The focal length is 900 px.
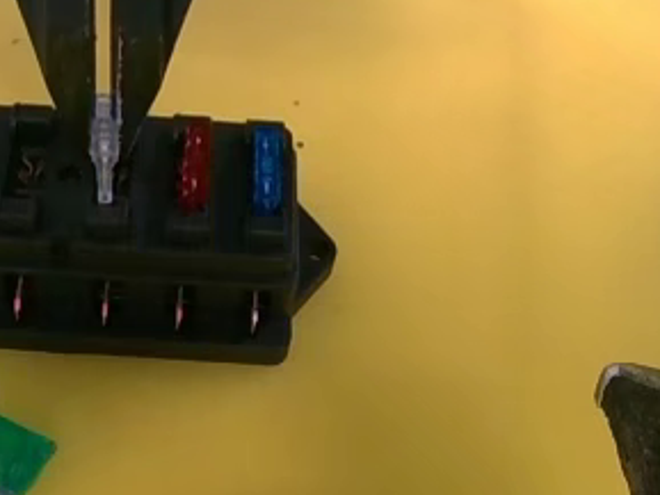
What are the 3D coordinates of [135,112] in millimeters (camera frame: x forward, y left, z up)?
(164, 36, 25)

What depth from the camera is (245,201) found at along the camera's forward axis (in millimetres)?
174

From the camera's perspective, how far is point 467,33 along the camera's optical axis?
0.256 meters

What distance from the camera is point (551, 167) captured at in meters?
0.231

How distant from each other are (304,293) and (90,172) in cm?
5.2

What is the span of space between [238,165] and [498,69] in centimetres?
9.8

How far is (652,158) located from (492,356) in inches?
3.06

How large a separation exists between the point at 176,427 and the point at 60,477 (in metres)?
0.025

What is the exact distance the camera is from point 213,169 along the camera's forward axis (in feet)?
0.580

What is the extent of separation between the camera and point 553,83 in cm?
24.9

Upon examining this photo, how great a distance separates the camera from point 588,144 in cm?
23.8

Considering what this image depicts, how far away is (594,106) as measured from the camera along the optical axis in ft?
0.811

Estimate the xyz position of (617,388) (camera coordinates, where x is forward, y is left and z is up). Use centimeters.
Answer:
(10.5, -3.2, -1.6)

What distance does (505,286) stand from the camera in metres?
0.208

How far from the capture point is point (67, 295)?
17.3cm

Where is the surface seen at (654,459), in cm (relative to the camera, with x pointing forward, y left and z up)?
(9.6, -3.3, -2.2)

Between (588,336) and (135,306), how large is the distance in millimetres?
98
